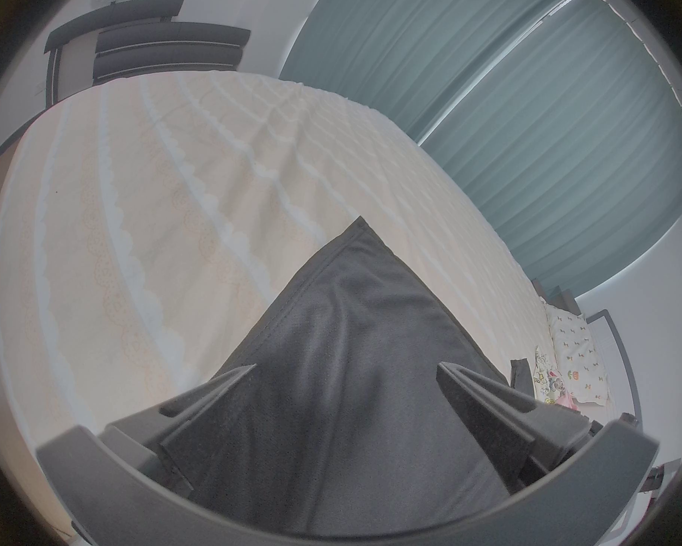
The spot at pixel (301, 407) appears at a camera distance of 10 cm.
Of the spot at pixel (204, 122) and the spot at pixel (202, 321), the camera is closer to the spot at pixel (202, 321).
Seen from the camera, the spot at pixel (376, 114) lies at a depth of 82 cm.
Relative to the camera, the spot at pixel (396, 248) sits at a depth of 25 cm.
